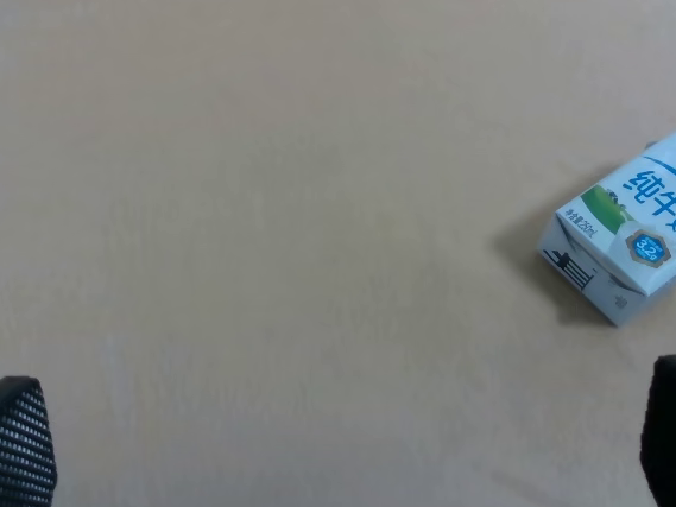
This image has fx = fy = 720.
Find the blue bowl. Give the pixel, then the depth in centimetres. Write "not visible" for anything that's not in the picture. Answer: not visible
Is the carton less than 29 cm from the camera? Write "not visible" for anything that's not in the picture. Answer: No
